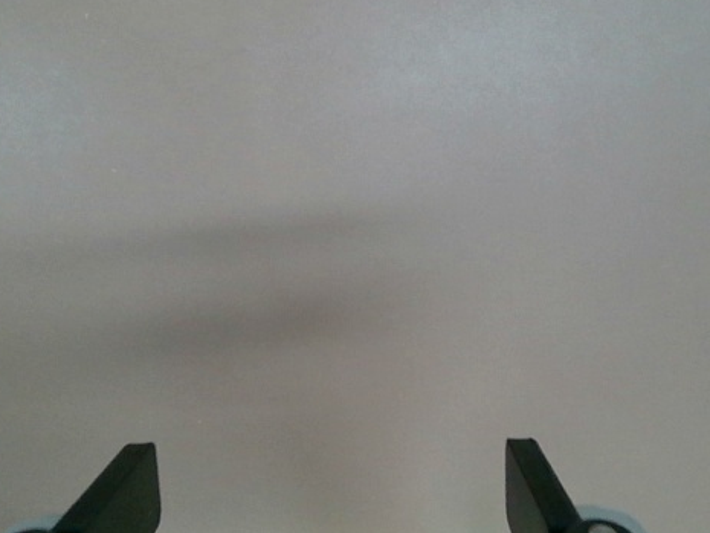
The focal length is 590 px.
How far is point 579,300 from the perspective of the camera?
62.0cm

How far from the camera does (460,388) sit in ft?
2.144

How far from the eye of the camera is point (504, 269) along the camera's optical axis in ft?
2.026

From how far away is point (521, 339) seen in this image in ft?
2.083

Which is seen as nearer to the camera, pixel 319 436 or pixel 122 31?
pixel 122 31

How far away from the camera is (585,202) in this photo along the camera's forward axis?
59.4cm

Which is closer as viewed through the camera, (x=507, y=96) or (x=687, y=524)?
(x=507, y=96)

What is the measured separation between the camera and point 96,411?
693mm

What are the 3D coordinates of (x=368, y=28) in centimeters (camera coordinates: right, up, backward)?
(1.4, 23.5, -56.9)

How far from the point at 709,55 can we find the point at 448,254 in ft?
1.050

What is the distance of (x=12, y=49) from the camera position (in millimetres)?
599

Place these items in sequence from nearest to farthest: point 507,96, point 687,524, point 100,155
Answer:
point 507,96, point 100,155, point 687,524

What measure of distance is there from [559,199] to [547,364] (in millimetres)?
180

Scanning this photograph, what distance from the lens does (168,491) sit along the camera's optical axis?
70.9 centimetres

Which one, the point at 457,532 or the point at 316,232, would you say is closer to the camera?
the point at 316,232

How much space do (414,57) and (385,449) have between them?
0.427 meters

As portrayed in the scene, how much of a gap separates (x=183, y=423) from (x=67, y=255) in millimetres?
227

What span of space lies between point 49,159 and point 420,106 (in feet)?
1.290

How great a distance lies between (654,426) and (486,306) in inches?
9.21

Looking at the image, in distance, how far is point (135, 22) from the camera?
1.915ft

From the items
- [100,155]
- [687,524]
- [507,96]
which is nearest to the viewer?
[507,96]

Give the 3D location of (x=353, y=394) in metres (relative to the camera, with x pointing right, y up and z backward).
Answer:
(-0.001, -0.142, -0.664)

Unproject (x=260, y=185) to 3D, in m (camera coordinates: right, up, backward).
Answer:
(-0.098, 0.085, -0.615)
